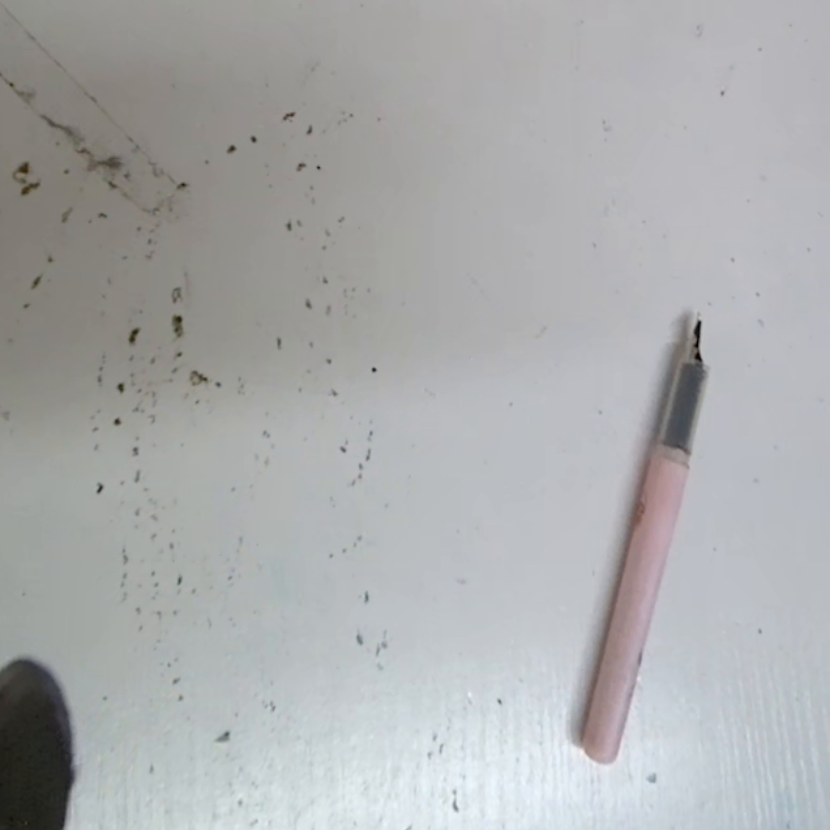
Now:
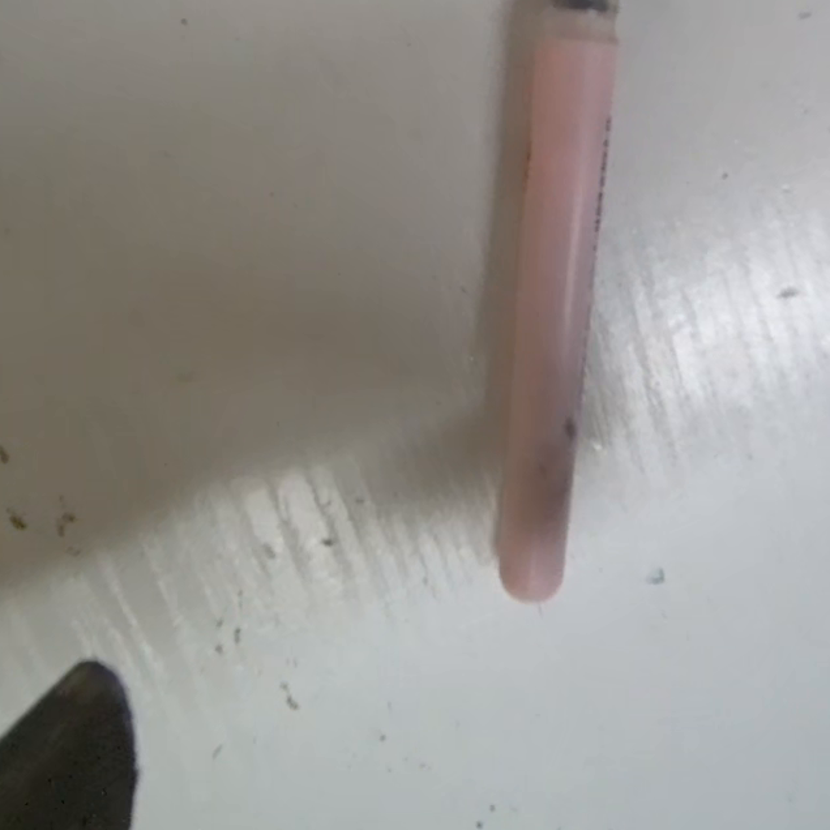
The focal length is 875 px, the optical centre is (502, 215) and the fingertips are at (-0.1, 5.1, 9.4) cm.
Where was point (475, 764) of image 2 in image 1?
out of view
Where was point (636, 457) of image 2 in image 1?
[657, 694]
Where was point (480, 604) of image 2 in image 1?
[565, 764]
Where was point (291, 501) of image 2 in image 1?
[489, 672]
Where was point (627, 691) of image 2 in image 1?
out of view
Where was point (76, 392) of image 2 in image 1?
[410, 573]
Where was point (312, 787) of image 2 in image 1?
out of view
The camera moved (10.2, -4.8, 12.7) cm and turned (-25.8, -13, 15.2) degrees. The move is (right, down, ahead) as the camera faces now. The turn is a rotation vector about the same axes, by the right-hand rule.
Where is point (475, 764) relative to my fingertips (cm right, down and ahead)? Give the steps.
Same point in image 1: out of view, so can't triangulate
Depth ≈ 14.6 cm
Right of the camera ≈ -0.4 cm
Down from the camera ≈ 8.6 cm
From the fingertips = (right, down, depth) - fingertips = (-0.4, 8.6, 14.6) - (-0.1, 5.1, 9.4) = (-0.3, 3.5, 5.2) cm
Between the fingers? no
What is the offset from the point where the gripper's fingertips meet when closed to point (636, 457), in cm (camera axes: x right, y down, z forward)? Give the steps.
Same point in image 1: (657, 694)
Lens distortion: small
Without the rotation = (657, 694) rotated by (25.8, 13, -15.2) degrees = (911, 201)
Disparity in x = 911 - 636 = 275 px
Pixels from centre = 911 - 502 = 409 px
Depth = (focal length · move right - pixels from centre · move ahead) / disparity = (875 · 10.2 - 409 · 12.7) / 275 = (8925 - 5194.3) / 275 = 3730.7 / 275 = 13.6 cm
Right of the camera ≈ 2.1 cm
Down from the camera ≈ 3.5 cm
From the fingertips = (right, down, depth) - fingertips = (2.1, 3.5, 13.6) - (-0.1, 5.1, 9.4) = (2.2, -1.6, 4.2) cm
Between the fingers? no
